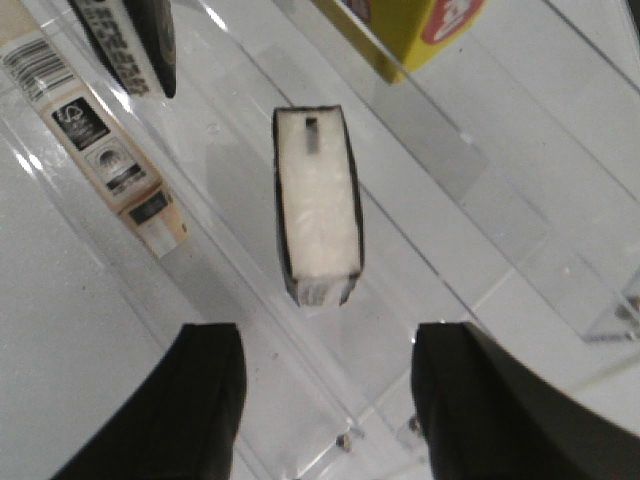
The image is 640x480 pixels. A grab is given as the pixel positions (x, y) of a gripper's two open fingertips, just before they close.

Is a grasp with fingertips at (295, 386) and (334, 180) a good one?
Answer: No

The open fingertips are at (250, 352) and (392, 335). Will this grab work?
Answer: No

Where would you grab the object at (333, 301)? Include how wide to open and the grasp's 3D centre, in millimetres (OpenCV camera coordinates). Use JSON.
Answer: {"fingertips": [[240, 225], [373, 215]], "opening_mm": 49, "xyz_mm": [-3, -3, 180]}

